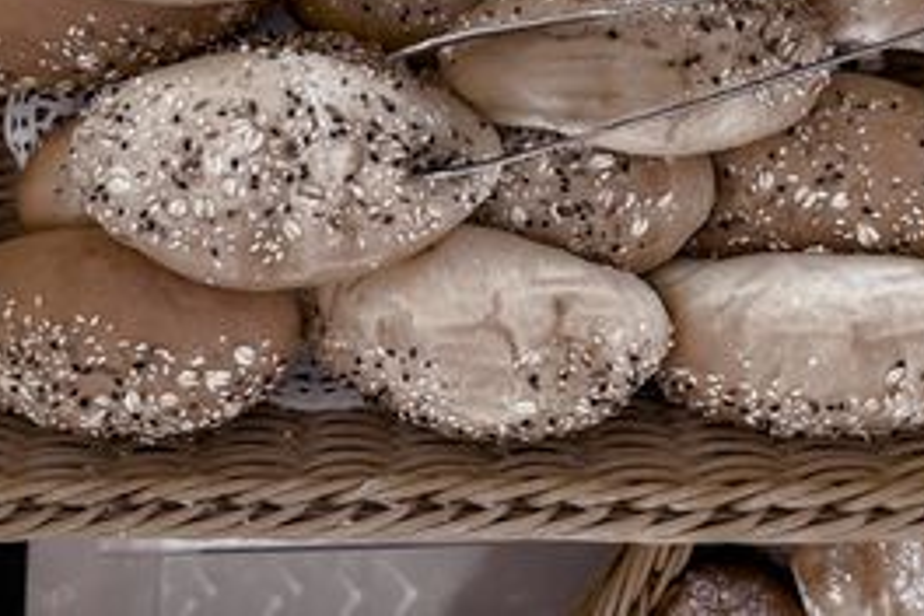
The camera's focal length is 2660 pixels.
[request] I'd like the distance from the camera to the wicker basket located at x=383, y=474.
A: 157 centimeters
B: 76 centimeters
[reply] B
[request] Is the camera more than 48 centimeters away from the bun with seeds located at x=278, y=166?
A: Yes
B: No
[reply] A
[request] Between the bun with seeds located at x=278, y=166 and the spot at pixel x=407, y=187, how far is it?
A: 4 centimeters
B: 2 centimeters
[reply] A
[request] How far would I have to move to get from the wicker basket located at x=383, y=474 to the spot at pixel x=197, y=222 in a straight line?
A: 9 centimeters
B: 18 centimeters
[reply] A
